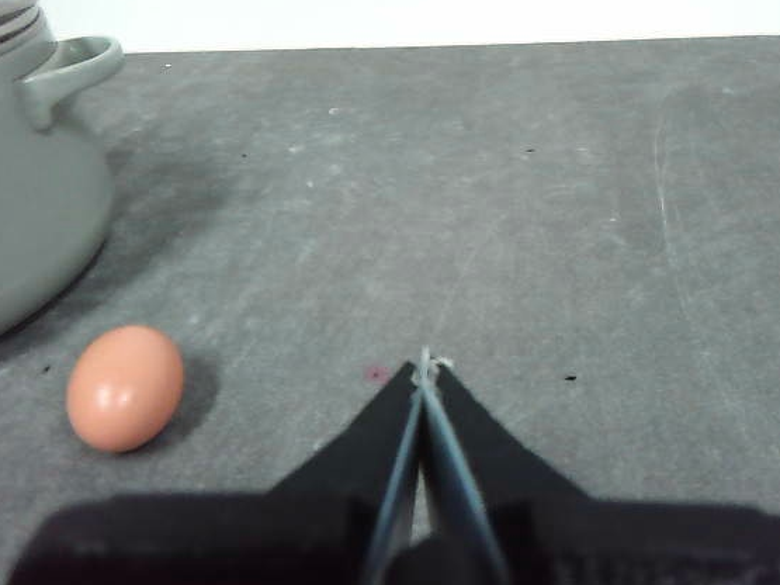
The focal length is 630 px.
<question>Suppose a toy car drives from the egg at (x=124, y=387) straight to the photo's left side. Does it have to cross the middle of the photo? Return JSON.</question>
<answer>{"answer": "no"}</answer>
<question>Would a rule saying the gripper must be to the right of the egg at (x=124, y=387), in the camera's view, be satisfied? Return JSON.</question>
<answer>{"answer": "yes"}</answer>
